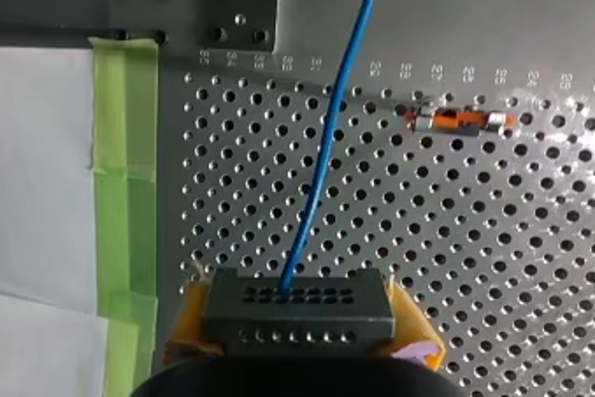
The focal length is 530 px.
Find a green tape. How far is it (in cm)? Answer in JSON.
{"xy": [125, 58], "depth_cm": 38.3}
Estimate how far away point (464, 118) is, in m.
0.200
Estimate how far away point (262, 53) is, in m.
0.364
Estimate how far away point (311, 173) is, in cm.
37.8
